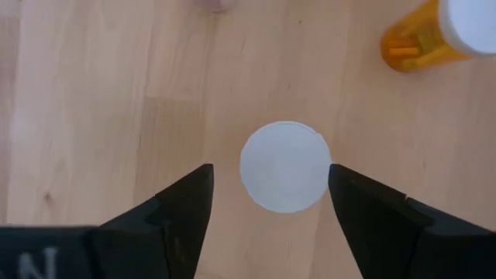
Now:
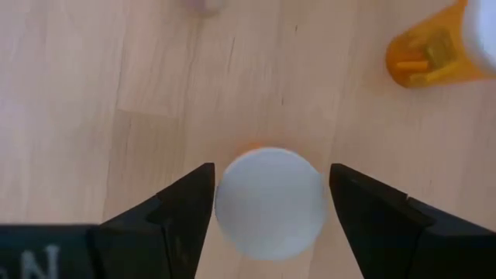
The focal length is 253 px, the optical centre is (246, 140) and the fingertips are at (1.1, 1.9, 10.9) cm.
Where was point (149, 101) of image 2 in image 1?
[173, 88]
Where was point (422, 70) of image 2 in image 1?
[413, 55]
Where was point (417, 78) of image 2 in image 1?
[409, 62]
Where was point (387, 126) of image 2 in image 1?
[384, 107]
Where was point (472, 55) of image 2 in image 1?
[451, 40]
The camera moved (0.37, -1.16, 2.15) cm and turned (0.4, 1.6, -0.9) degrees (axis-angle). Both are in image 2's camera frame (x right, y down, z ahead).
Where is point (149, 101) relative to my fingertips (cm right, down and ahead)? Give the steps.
Match in image 1: (173, 88)
Lens distortion: small, but the shift is too small to rely on once the turn is undone
Depth ≈ 15.4 cm
Right of the camera = (x - centre x) × depth / focal length = (149 - 246) × 15.4 / 253 = -5.9 cm
Down from the camera = (y - centre y) × depth / focal length = (101 - 140) × 15.4 / 253 = -2.4 cm
From the fingertips = (right, down, depth) - fingertips = (-5.9, -2.4, 15.4) - (1.1, 1.9, 10.9) = (-7.0, -4.3, 4.5) cm
If I closed now, would that point be between the fingertips? no
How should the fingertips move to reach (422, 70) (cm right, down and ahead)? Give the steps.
Match in image 1: (413, 55)
Lens distortion: small
With the camera's turn undone = (413, 55) rotated by (-0.4, -1.6, 0.9) degrees = (404, 61)
Parallax in x = 404 - 422 = -18 px
Pixels from centre = 404 - 246 = 158 px
Depth = (focal length × move right - pixels from centre × move ahead) / parallax = (253 × 0.37 - 158 × 2.15) / (-18) = (93.61 - 339.7) / (-18) = -246.09 / (-18) = 13.7 cm
Right of the camera ≈ 9.7 cm
Down from the camera ≈ -3.9 cm
From the fingertips = (right, down, depth) - fingertips = (9.7, -3.9, 13.7) - (1.1, 1.9, 10.9) = (8.6, -5.8, 2.8) cm
If I closed now, would that point be between the fingertips? no
